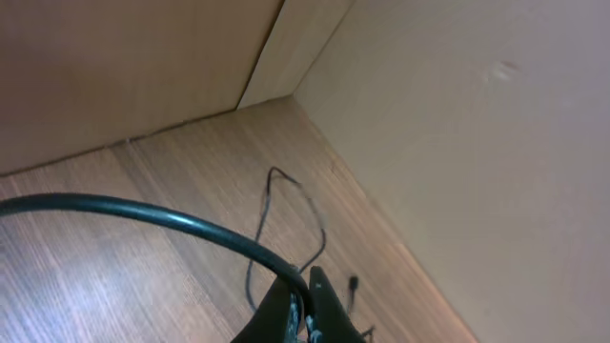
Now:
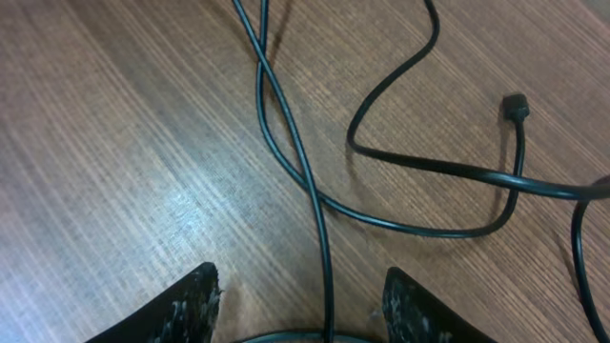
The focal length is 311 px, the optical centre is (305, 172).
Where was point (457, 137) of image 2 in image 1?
hidden
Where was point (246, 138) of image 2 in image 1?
[239, 299]
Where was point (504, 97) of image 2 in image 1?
[351, 277]
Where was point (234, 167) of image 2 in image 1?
[233, 314]
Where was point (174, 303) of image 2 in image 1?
on the gripper
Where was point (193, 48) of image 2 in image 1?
[216, 251]
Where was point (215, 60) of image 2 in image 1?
[226, 258]
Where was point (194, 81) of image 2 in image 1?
[217, 269]
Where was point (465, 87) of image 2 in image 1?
[335, 271]
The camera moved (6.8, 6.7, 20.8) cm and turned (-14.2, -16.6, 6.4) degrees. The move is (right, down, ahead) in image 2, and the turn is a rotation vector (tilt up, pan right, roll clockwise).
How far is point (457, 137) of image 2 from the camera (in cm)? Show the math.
In image 1: hidden, so can't triangulate
Depth by eye ≈ 16.6 cm
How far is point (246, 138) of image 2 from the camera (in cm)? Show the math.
In image 1: (239, 299)
Lens distortion: small
With the camera's turn undone = (239, 299) rotated by (14.2, 16.6, -6.4) degrees = (341, 216)
Parallax in x = 341 - 246 = 95 px
Pixels from centre = 341 - 305 = 36 px
Depth = (focal length · move right - pixels from centre · move ahead) / parallax = (311 · 6.8 - 36 · 20.8) / 95 = (2114.8 - 748.8) / 95 = 1366 / 95 = 14.4 cm
